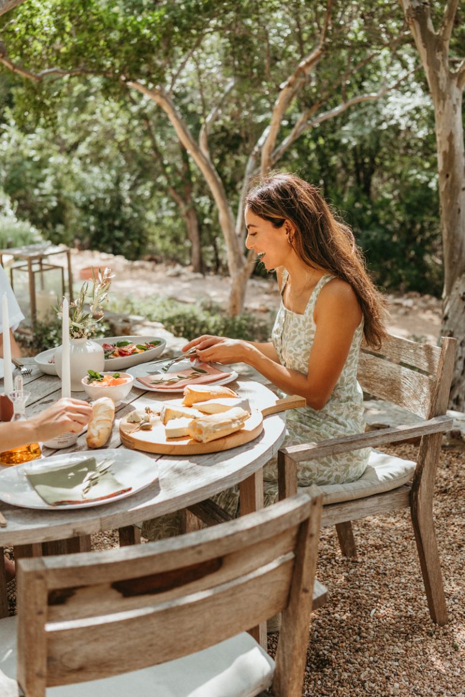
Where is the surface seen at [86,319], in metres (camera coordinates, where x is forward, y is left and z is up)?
(2.01, 0.44, 0.09)

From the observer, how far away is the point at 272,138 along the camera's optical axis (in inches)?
227

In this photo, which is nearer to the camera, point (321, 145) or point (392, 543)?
point (392, 543)

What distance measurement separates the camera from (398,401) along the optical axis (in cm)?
251

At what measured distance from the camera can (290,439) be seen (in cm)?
231

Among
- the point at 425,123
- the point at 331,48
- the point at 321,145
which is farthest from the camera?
the point at 321,145

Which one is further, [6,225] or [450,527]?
[6,225]

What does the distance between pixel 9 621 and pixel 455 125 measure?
3.67 metres

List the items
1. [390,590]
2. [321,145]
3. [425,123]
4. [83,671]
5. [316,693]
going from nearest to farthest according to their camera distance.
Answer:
[83,671]
[316,693]
[390,590]
[425,123]
[321,145]

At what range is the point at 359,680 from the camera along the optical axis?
6.95 feet

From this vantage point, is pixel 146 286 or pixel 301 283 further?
pixel 146 286

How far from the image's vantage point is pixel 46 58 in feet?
16.6

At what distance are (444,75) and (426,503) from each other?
283 centimetres

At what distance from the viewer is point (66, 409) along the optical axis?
152cm

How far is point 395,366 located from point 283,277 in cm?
58

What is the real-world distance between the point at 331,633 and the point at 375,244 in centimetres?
808

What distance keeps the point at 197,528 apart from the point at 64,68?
428cm

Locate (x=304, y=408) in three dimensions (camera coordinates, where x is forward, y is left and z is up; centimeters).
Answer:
(234, -25, -21)

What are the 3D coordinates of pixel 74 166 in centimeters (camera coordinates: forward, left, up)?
(1214, 286, 329)

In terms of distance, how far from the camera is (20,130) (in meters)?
13.5

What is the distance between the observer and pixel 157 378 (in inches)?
86.0

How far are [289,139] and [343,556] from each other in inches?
167

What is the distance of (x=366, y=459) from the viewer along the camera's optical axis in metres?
2.27
